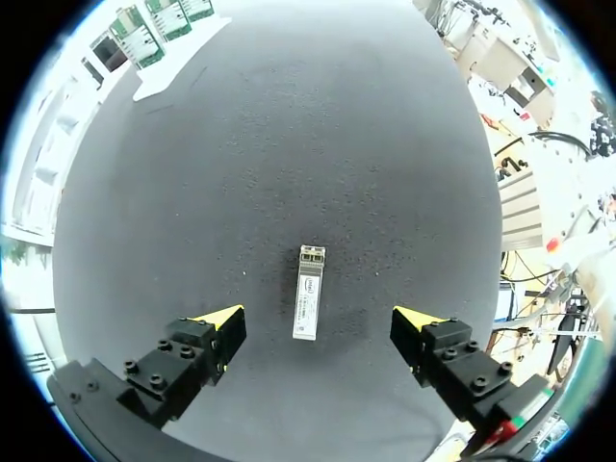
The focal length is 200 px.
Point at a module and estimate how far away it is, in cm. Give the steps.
Location: (308, 293)
Edges: (296, 291), (319, 294)
Apparent span = sqrt((319 - 296)^2 + (294 - 291)^2) = 23 px
Physical span ≈ 1.3 cm
Distance from the camera = focal length * physical span / apparent span = 200 * 1.3 / 23 = 11.3 cm
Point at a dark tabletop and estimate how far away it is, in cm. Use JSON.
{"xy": [318, 144], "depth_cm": 13.0}
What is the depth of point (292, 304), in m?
0.115
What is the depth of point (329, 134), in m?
0.131
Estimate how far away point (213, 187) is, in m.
0.125
